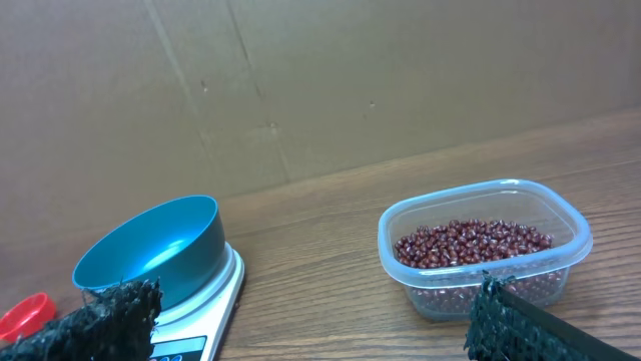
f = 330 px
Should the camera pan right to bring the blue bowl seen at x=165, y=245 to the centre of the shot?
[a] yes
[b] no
b
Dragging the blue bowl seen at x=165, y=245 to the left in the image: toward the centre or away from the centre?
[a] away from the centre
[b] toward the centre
a
